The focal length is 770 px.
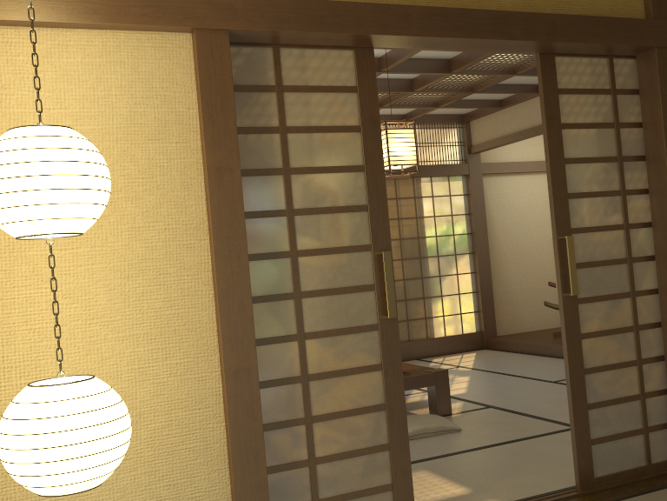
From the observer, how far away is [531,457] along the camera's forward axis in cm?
458

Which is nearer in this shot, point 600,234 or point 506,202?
point 600,234

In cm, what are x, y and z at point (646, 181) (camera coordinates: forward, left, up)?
(415, -169, 37)

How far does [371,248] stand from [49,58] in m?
1.54

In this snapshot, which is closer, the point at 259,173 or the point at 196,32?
the point at 196,32

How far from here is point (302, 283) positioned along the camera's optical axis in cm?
336

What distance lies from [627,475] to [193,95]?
2.89 meters

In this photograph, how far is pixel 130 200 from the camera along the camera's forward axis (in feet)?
9.72

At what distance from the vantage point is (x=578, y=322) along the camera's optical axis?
3914 millimetres

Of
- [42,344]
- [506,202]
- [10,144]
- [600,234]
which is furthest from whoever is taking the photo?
[506,202]

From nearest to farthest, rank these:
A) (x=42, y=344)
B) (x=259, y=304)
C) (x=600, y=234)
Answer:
(x=42, y=344) → (x=259, y=304) → (x=600, y=234)

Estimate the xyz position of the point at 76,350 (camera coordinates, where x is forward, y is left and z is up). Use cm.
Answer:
(286, 95, -37)

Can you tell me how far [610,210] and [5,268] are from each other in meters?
2.94

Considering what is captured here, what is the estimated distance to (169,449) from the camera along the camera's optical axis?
2976mm

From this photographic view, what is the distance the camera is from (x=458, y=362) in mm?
8779

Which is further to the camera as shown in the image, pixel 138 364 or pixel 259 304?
pixel 259 304

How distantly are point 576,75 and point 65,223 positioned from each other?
2.87m

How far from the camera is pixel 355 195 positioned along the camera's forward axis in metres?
3.48

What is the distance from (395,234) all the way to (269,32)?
637 cm

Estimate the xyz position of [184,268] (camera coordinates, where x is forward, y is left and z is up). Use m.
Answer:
(3.03, 0.58, -0.07)

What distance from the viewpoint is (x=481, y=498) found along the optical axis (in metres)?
3.89

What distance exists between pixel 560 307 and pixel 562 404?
2374mm

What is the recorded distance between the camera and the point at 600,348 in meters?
3.97
